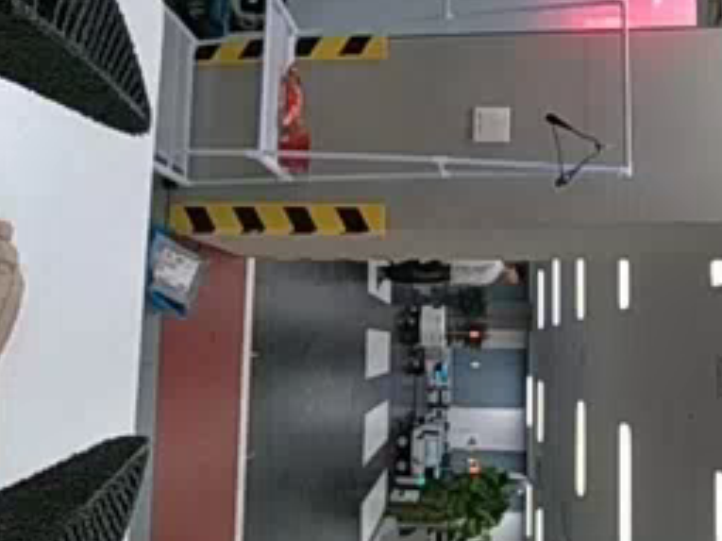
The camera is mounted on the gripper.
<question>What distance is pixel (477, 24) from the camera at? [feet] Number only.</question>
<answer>7</answer>
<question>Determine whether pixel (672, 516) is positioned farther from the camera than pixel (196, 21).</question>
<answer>yes</answer>
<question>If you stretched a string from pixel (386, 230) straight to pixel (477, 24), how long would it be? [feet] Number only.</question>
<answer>3</answer>
